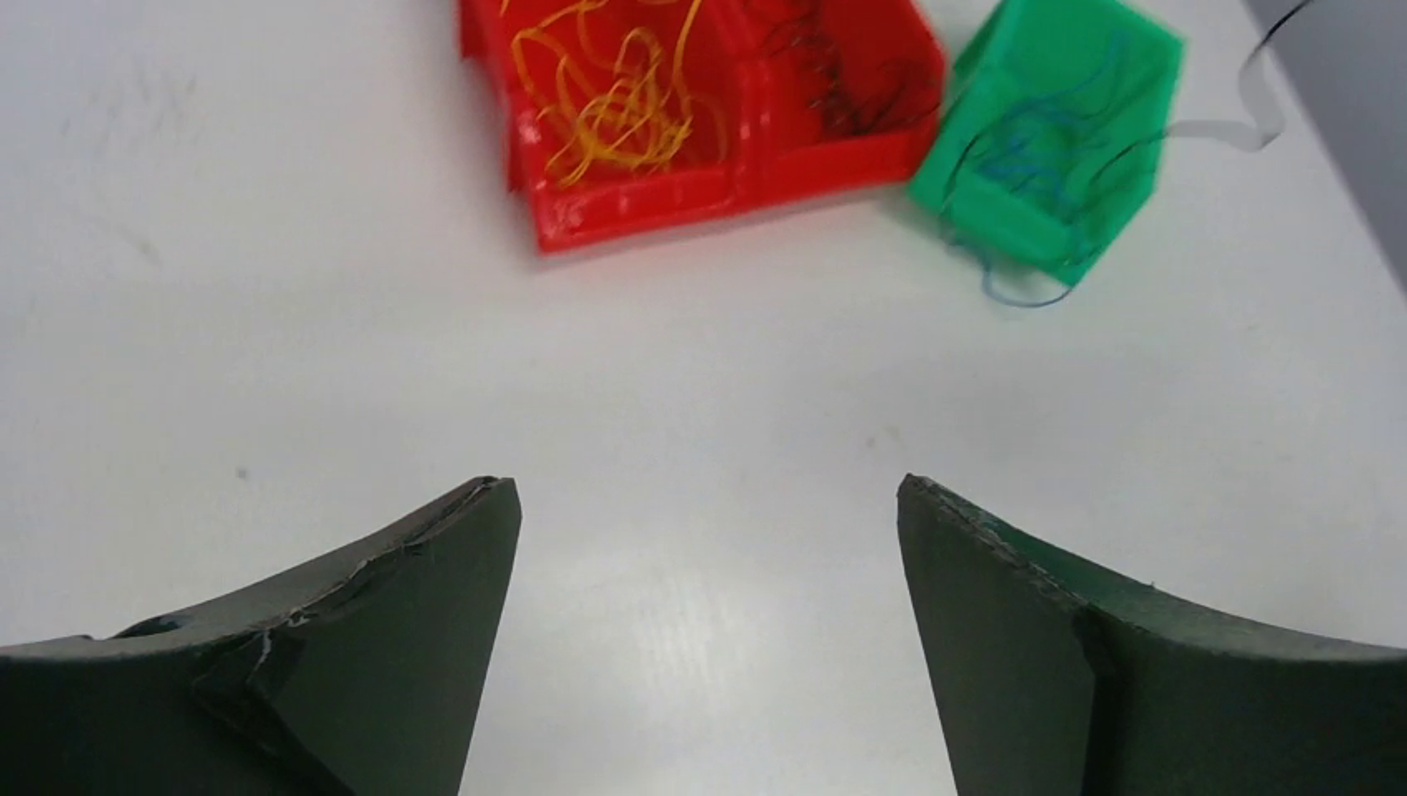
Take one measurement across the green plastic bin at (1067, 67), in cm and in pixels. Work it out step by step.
Real size ≈ 13.3 cm
Edge pixels: (951, 85), (1157, 169)
Apparent size = √((1157 - 951)² + (169 - 85)²) = 222 px
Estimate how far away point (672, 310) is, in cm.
38.7
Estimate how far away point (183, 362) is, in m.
0.317
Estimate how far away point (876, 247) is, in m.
0.436
